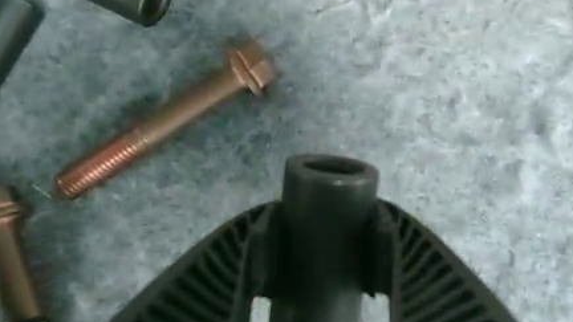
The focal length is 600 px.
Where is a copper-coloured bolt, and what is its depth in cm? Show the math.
Pixel: (248, 72)
Edge pixels: (57, 176), (267, 59)
Apparent size = √((267 − 57)² + (176 − 59)²) = 240 px
Actual size ≈ 7.3 cm
Distance = focal length × actual size / apparent size = 600 × 7.3 / 240 = 18.2 cm
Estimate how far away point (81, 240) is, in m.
0.185
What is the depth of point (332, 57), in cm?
20.3
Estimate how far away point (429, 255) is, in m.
0.110
